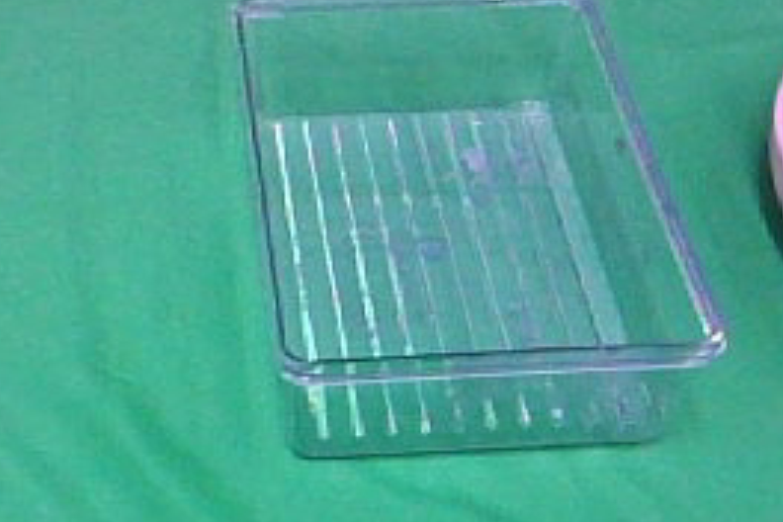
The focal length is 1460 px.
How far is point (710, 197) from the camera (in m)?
0.548
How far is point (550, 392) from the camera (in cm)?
45.9
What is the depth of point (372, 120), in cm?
57.3
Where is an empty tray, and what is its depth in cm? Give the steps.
Position in the image: (671, 238)
Opposite edges: (264, 242), (667, 190)
Size in the image = √((667 − 264)² + (242 − 190)²) = 406 px
Real size ≈ 14.0 cm
Distance from the camera = focal length × real size ÷ size in the image = 1460 × 14.0 ÷ 406 = 50.3 cm
